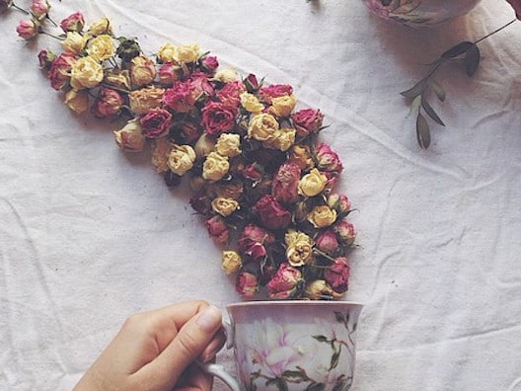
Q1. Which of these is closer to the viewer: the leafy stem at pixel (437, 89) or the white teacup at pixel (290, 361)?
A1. The white teacup

